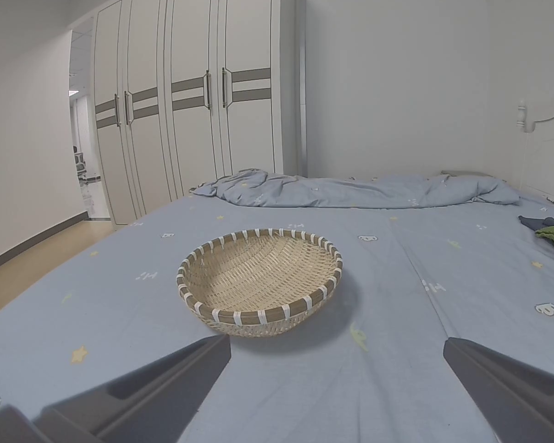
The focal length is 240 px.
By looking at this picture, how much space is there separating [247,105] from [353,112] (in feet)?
2.742

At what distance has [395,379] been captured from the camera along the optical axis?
0.230 metres

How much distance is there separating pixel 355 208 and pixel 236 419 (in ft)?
2.490

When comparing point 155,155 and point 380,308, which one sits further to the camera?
point 155,155

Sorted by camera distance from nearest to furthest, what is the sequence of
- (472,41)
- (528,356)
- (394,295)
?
(528,356), (394,295), (472,41)

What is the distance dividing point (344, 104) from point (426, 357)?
1811mm

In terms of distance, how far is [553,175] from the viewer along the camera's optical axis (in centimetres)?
67.8

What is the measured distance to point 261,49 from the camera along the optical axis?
3.999 ft

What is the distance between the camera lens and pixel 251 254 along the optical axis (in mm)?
515

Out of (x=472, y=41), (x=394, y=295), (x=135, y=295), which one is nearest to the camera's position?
(x=394, y=295)

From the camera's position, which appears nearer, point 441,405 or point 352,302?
point 441,405

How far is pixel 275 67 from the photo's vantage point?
1.240m

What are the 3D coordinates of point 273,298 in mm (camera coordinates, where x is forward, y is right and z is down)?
(413, -10, 134)

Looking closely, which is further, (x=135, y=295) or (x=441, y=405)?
(x=135, y=295)

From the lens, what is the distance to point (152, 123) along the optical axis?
1532 mm

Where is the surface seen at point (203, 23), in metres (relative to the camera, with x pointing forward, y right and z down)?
(1.225, -0.524, -1.198)

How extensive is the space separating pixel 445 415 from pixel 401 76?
2.001 m

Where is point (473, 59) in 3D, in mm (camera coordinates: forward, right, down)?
(1223, 1469, -1329)

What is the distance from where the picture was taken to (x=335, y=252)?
400 millimetres

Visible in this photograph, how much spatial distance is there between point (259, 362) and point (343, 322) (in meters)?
0.138

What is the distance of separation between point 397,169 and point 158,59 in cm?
191.7

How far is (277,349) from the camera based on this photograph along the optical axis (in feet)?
1.017

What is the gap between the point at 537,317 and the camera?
0.224 meters
